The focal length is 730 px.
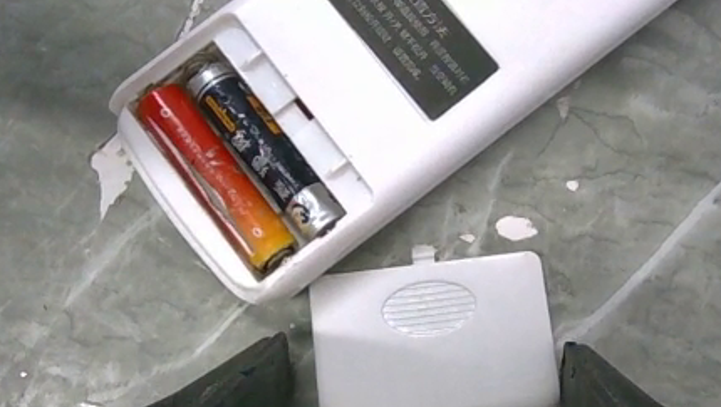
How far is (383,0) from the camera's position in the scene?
14.7 centimetres

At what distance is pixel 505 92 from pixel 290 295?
5.9cm

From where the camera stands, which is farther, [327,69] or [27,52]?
[27,52]

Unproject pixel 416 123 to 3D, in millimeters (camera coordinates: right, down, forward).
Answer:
(11, -15, 142)

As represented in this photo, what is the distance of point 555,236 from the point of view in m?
0.152

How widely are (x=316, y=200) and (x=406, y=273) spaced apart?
0.025m

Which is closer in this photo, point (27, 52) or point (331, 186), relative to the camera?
point (331, 186)

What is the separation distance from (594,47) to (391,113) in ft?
0.138

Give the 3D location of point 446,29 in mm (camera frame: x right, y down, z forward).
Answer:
(17, -34, 144)

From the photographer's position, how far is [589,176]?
153 mm

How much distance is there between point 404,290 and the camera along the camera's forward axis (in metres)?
0.153

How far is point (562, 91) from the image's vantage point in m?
0.157

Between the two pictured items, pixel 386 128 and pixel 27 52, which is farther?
pixel 27 52

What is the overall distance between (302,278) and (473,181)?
4.2cm

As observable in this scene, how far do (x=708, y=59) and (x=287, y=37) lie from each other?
0.296 feet

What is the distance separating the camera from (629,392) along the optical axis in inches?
4.20

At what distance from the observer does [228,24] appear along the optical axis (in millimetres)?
152

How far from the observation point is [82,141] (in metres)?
0.169

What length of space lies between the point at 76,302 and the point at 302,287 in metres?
0.051

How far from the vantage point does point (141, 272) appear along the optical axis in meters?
0.163

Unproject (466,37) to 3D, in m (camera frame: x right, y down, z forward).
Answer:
(0.021, -0.032, 0.144)
